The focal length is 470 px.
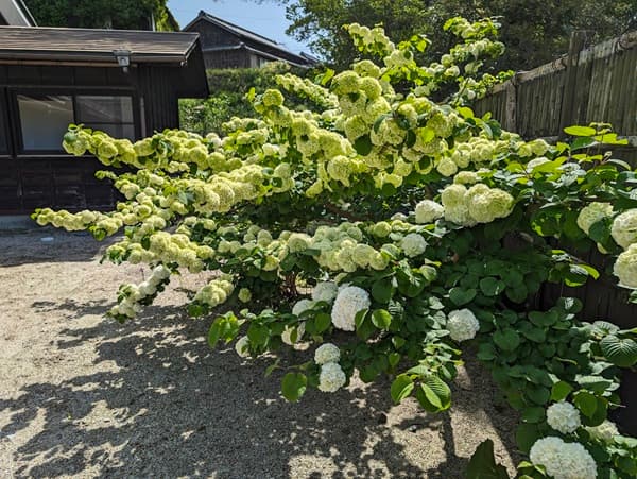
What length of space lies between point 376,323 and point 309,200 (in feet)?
3.83

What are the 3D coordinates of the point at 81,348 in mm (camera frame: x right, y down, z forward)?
(-1588, 732, 3133)

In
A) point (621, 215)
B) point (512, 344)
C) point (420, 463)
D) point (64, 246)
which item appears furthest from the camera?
point (64, 246)

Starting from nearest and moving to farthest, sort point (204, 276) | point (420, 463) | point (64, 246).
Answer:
point (420, 463) < point (204, 276) < point (64, 246)

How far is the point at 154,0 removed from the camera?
19.4 m

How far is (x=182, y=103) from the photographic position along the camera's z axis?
14.3m

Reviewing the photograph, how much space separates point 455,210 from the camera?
56.4 inches

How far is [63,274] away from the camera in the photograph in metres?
4.93

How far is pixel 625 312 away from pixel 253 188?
170 centimetres

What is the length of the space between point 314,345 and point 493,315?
6.34ft

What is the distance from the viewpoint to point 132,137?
7.75m

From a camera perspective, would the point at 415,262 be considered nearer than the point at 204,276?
Yes

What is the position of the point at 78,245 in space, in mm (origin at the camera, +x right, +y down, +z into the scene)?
(-3225, 85, 6277)

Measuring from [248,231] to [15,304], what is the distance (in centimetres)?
285

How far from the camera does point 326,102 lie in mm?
3266

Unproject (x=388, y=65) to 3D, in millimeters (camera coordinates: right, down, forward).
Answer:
(386, -966, 2596)

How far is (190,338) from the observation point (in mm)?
3299

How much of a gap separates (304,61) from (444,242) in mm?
27466

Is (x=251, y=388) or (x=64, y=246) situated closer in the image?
(x=251, y=388)

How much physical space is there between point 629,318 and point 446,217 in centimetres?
117

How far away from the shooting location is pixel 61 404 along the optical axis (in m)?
2.48

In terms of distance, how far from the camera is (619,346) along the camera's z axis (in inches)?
44.8

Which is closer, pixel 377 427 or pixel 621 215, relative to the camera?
pixel 621 215
